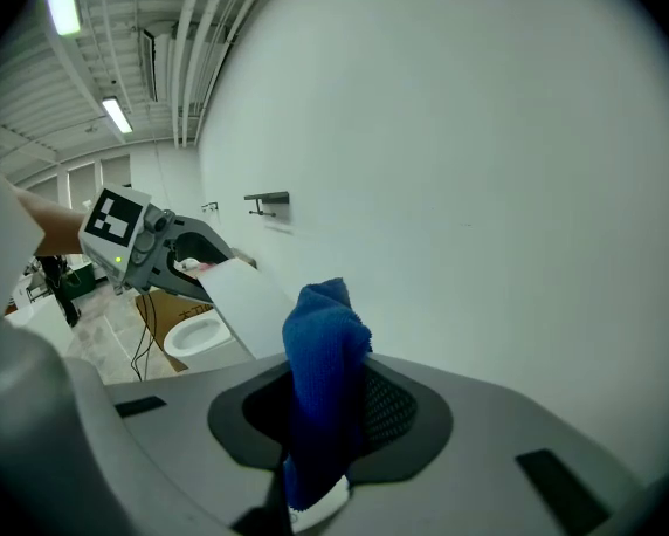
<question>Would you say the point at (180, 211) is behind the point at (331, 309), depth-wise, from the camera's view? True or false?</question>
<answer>True.</answer>
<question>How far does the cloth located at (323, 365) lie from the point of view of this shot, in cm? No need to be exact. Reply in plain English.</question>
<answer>About 7 centimeters.</answer>
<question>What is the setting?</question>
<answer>It is an indoor space with white walls, exposed ceiling pipes and a toilet.</answer>
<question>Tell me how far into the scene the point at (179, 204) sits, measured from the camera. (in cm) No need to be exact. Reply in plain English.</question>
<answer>Around 315 centimeters.</answer>
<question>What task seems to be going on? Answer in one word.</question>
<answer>Cleaning</answer>
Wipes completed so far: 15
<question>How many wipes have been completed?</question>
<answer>15 wipes have been completed.</answer>
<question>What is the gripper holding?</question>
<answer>The gripper is holding a blue cloth.</answer>
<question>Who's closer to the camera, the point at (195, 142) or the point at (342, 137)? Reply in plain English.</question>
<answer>Going with the point at (342, 137).</answer>
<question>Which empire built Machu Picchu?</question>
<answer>The Inca Empire</answer>
